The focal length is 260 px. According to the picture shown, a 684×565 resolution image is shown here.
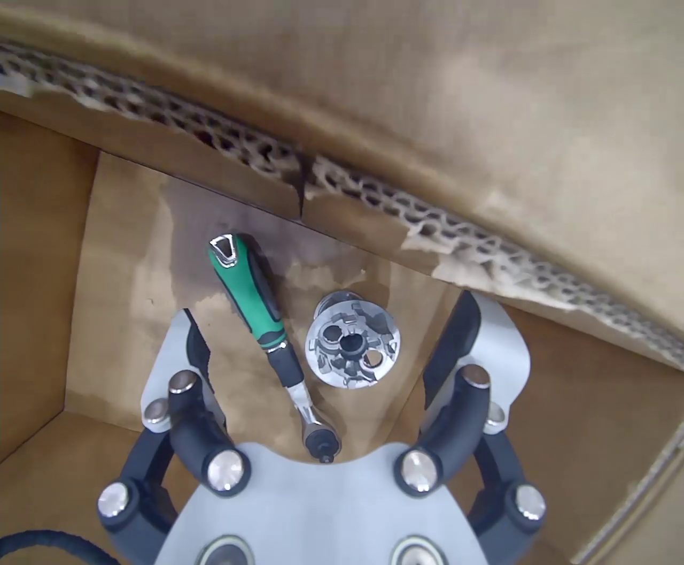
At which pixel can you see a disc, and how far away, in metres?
(354,346), 0.165 metres

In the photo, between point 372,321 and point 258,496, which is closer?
point 258,496

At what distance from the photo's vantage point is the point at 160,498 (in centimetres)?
6.8

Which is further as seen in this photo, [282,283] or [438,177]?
[282,283]

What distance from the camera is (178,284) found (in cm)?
19.0

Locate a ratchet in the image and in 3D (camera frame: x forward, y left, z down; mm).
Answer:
(256,304), at (176, 52, 16)

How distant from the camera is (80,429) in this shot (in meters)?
0.201

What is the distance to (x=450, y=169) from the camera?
0.039m

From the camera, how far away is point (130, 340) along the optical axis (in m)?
0.197

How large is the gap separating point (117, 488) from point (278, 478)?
0.148ft

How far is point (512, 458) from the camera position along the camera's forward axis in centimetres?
7.2

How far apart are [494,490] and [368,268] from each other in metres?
0.151

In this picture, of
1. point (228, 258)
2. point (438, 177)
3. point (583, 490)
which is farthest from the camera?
point (228, 258)

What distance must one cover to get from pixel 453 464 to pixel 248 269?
0.148 m

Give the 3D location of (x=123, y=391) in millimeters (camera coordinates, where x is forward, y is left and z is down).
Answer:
(207, 171, 89)

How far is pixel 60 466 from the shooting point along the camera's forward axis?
0.560ft

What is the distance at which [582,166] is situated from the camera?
0.037 meters

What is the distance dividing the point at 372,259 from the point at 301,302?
0.065 metres

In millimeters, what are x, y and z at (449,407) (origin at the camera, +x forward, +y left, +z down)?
(72, -33, 35)
